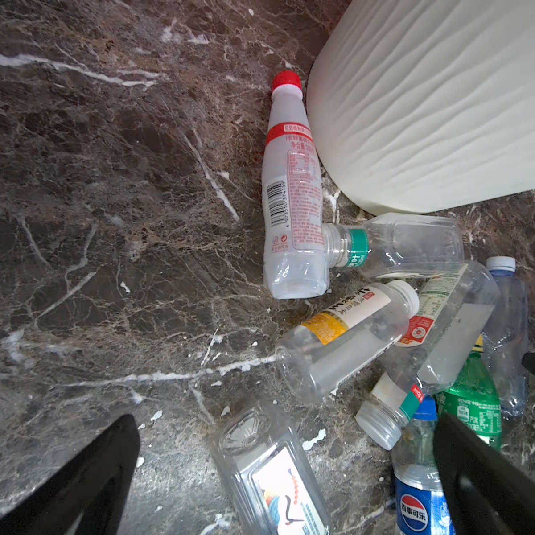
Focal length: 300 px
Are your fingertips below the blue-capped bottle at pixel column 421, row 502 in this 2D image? no
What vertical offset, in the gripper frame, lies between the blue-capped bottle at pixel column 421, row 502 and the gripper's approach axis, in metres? 0.224 down
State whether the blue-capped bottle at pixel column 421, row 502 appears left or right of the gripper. right
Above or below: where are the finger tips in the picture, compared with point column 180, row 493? above
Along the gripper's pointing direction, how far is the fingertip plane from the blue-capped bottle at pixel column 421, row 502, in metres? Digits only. 0.090
